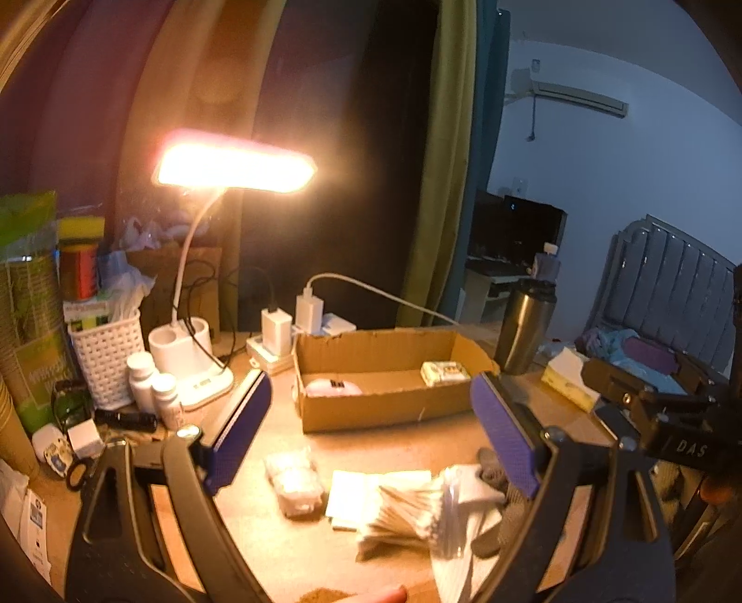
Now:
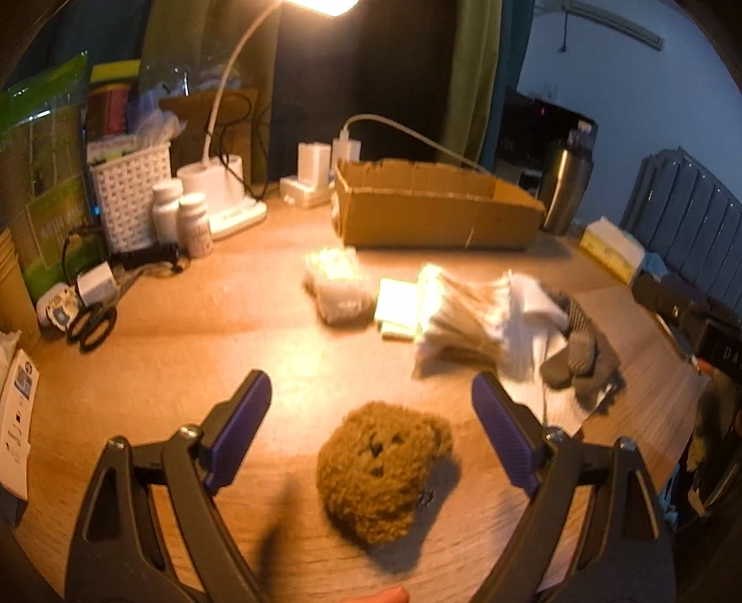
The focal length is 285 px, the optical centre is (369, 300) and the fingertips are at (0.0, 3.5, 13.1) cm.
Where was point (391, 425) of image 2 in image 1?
out of view
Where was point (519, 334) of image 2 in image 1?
[452, 521]
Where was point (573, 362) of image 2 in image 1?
[502, 539]
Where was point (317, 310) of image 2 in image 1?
[278, 503]
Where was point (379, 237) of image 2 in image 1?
[334, 423]
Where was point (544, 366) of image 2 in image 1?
[475, 541]
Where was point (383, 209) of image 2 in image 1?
[336, 406]
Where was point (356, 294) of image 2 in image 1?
[309, 500]
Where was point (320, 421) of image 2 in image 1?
[284, 591]
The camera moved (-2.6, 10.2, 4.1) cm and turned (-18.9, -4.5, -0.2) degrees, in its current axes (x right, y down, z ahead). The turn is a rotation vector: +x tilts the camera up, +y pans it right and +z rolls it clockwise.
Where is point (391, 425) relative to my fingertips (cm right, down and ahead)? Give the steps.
In image 1: out of view, so can't triangulate
Depth by eye ≈ 12.5 cm
Right of the camera ≈ 1.1 cm
Down from the camera ≈ 5.9 cm
From the fingertips = (right, down, depth) - fingertips = (1.1, 5.9, 12.5) - (0.0, 3.5, 13.1) = (1.1, 2.4, -0.6) cm
Would closing now pinch that exact spot? no
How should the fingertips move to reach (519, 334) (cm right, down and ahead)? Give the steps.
In image 1: (452, 521)
Lens distortion: too large to triangulate
Depth by eye ≈ 19.2 cm
Right of the camera ≈ 11.3 cm
Down from the camera ≈ 2.6 cm
From the fingertips = (right, down, depth) - fingertips = (11.3, 2.6, 19.2) - (0.0, 3.5, 13.1) = (11.3, -0.9, 6.1) cm
Would closing now pinch that exact spot? no
